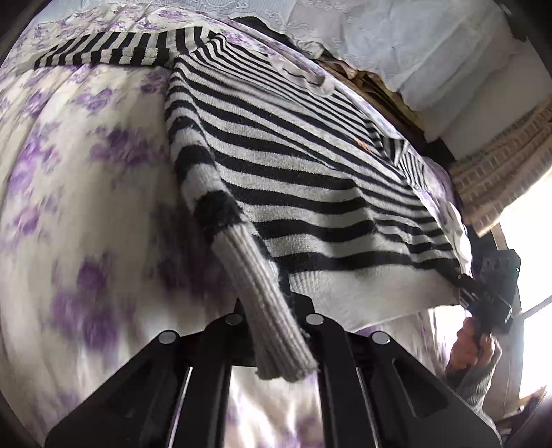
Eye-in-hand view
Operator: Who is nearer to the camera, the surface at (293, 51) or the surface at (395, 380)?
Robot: surface at (395, 380)
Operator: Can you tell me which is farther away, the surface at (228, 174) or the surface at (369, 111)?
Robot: surface at (369, 111)
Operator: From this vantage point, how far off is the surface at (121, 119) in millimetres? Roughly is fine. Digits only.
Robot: 103
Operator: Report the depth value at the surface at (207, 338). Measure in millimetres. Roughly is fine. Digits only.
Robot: 61
